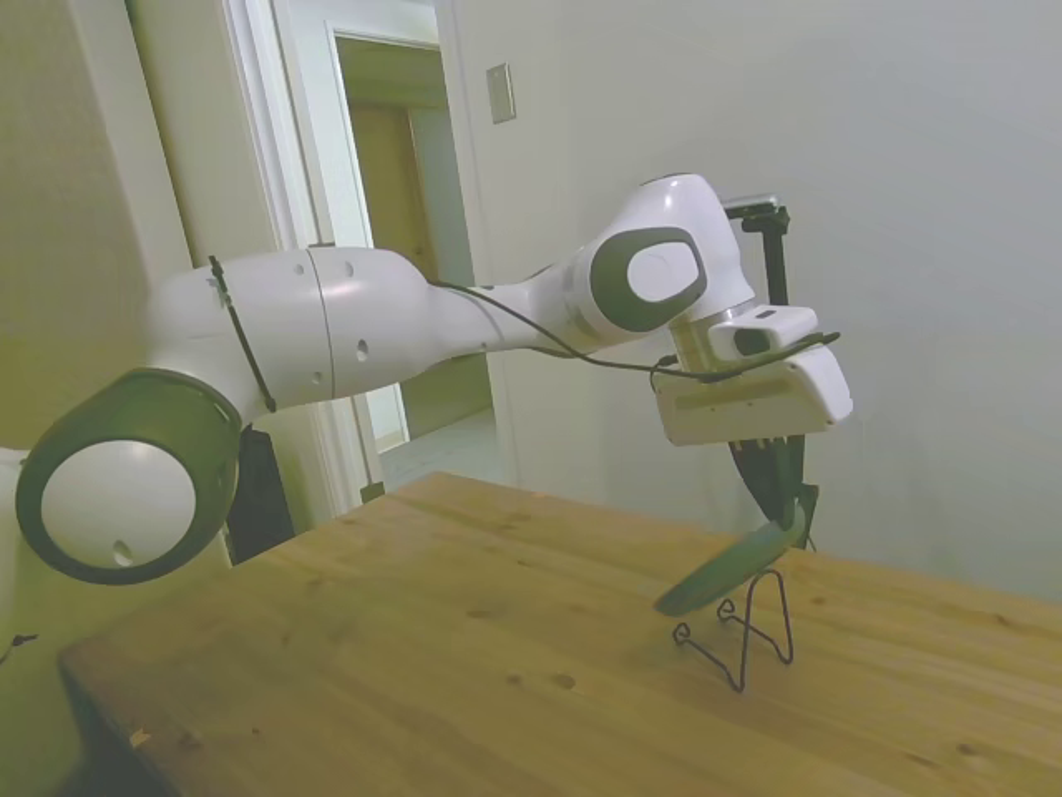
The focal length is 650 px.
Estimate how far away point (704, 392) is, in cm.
63.9
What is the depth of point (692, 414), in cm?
65.7
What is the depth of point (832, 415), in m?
0.537
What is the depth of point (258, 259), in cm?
43.0
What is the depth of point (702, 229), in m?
0.570
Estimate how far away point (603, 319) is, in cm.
53.9
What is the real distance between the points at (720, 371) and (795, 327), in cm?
7.9
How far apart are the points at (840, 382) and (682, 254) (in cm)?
17.0
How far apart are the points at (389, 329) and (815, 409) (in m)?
0.354
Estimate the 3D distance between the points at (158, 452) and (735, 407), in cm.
47.2
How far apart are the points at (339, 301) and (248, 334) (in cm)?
6.0
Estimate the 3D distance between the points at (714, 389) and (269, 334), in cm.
40.5
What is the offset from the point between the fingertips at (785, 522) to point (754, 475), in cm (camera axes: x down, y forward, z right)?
-4.6, -0.4, -3.2
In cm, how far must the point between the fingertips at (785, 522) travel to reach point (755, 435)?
9.5
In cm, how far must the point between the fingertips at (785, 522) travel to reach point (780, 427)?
11.3
